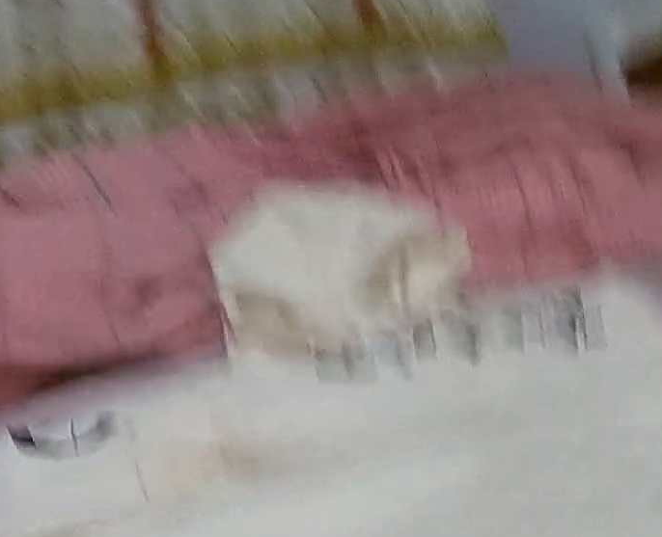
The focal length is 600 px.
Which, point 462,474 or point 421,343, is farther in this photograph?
point 421,343

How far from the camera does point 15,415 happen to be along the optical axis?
0.517m

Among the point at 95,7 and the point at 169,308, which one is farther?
the point at 95,7

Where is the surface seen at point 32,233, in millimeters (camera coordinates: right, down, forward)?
(-304, -47, 563)

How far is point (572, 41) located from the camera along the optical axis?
1.525 m

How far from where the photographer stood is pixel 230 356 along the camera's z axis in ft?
1.772

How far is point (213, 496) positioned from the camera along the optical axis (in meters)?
0.348

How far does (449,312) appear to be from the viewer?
62.2 centimetres

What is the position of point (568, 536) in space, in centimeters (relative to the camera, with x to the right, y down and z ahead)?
(13.6, 13.1, 27.9)

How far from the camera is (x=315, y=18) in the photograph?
1160 millimetres

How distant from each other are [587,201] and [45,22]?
3.308 feet

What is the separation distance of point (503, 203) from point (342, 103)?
32.7 cm

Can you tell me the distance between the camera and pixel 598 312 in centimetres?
59.5

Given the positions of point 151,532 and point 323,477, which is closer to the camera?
point 151,532

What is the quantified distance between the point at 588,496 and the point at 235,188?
0.582 m

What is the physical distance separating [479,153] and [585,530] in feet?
2.068

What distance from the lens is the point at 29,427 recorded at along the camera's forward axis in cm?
49.2

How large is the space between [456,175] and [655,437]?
49.4 centimetres

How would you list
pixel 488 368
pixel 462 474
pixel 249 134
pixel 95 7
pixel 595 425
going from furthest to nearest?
1. pixel 95 7
2. pixel 249 134
3. pixel 488 368
4. pixel 595 425
5. pixel 462 474

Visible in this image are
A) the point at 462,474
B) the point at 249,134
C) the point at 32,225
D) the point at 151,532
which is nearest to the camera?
the point at 151,532

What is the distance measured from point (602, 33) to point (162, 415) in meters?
1.651

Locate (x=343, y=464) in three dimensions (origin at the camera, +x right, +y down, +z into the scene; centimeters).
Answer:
(1.0, 12.7, 37.8)

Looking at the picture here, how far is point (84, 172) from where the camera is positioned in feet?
2.433
